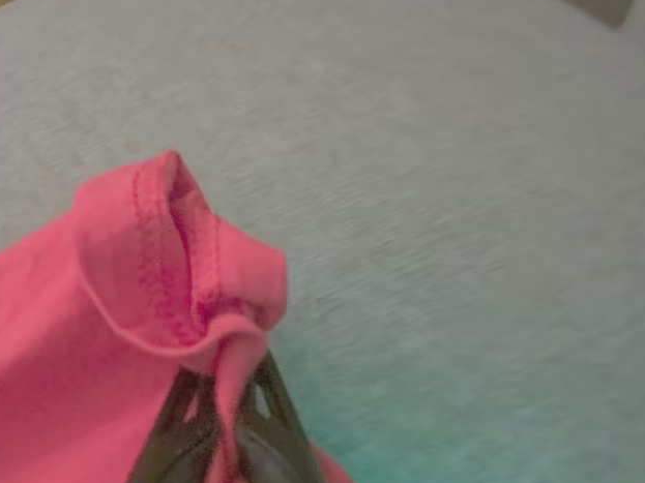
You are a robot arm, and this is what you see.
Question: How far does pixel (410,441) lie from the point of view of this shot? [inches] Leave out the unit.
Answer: 5.0

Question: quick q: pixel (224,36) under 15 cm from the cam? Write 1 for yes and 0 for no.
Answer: 0

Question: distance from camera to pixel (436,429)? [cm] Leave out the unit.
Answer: 12.9

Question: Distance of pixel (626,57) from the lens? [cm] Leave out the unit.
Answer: 23.0

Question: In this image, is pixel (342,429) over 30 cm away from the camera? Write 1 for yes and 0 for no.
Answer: 0

